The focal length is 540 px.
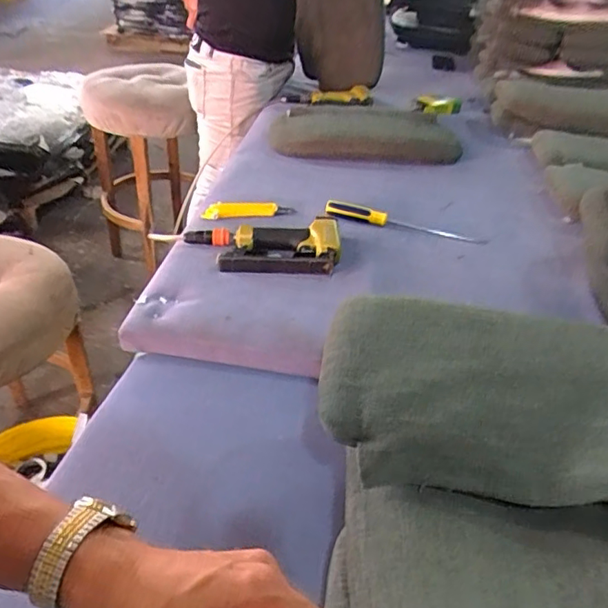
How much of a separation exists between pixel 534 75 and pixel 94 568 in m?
1.546

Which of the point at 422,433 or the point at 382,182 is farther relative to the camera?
the point at 382,182

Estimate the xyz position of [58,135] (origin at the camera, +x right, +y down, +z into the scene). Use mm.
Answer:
(-1194, -819, 2623)

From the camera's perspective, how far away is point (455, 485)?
44.8cm

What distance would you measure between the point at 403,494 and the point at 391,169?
34.17 inches

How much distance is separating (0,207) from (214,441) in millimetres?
1995

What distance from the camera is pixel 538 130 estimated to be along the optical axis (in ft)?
4.255

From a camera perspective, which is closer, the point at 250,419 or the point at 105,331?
the point at 250,419

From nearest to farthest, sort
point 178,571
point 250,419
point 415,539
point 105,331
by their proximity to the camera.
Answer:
point 178,571
point 415,539
point 250,419
point 105,331

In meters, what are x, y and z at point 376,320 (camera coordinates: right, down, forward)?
(0.073, 0.017, 0.543)

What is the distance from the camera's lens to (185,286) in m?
0.823

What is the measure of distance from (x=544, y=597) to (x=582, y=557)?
0.053 metres

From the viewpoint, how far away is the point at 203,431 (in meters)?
0.670

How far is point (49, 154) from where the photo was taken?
238.0 cm

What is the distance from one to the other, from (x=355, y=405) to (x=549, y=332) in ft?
0.778

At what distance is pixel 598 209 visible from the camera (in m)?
0.877

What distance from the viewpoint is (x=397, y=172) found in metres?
1.187

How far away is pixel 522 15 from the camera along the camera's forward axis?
1.318m

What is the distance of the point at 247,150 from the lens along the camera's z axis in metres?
1.295

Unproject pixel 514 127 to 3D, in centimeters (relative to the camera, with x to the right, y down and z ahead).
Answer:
(51.8, -43.5, 132.9)

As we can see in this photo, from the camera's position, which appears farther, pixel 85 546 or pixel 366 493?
pixel 366 493

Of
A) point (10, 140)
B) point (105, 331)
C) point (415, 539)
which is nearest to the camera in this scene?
point (415, 539)

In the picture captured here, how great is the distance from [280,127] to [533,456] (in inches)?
41.22
